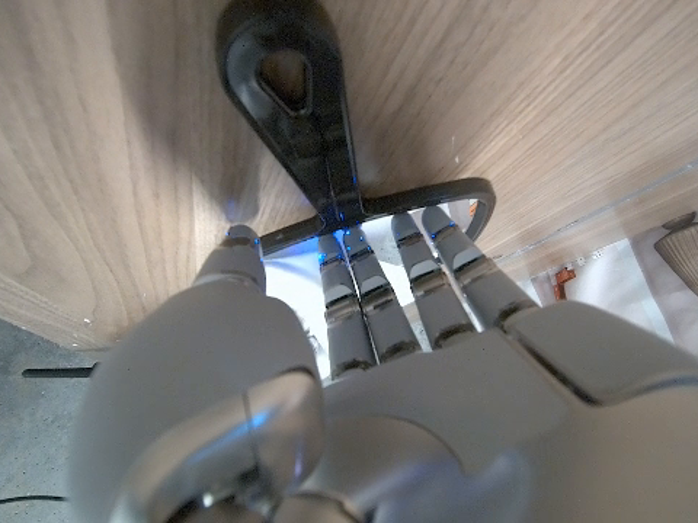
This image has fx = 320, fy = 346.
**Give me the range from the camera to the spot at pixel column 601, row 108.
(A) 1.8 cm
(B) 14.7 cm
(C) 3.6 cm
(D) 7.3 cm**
(B) 14.7 cm

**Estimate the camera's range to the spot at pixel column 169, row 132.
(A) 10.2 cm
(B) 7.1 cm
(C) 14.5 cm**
(A) 10.2 cm

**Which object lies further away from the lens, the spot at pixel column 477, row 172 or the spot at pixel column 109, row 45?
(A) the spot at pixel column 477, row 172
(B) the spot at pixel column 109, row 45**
(A) the spot at pixel column 477, row 172

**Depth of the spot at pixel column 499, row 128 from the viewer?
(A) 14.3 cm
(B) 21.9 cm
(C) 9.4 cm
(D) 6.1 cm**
(A) 14.3 cm

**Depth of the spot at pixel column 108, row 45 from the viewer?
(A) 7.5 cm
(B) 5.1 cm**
(A) 7.5 cm

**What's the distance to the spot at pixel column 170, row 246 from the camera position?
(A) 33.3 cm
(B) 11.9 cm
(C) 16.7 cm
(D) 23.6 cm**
(C) 16.7 cm

